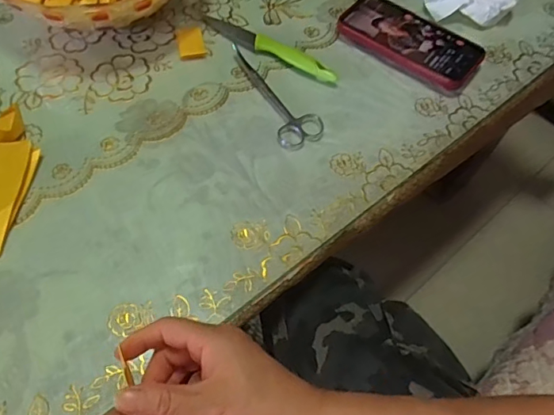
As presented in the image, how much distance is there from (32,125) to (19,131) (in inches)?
0.77

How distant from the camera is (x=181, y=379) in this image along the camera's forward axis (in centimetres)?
33.5

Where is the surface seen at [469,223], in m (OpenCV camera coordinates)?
(0.417, 0.035, 1.108)

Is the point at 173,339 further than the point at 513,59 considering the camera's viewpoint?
No

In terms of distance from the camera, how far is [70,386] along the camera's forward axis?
0.39 metres

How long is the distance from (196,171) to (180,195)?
0.03 m

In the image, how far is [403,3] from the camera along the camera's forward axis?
66.1 cm

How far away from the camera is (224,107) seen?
0.55 m

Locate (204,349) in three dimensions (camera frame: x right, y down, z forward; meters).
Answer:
(-0.043, 0.084, 0.293)

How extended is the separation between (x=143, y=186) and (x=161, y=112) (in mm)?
99

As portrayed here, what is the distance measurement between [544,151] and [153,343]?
1123 mm

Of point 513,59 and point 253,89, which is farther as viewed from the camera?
point 513,59

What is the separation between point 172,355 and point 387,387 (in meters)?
0.21

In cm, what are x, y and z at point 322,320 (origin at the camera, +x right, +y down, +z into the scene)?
(4.5, 11.3, 50.0)

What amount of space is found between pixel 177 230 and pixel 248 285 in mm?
86

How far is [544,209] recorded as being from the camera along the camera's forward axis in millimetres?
1123

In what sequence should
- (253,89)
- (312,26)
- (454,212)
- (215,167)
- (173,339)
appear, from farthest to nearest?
(454,212) → (312,26) → (253,89) → (215,167) → (173,339)

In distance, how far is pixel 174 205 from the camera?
479 millimetres

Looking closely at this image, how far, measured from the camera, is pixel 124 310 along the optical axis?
0.42 m

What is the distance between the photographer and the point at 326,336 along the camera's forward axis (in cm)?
49.0

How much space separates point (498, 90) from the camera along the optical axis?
590mm

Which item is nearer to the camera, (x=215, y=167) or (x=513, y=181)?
(x=215, y=167)

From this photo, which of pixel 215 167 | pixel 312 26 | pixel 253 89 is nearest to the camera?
pixel 215 167
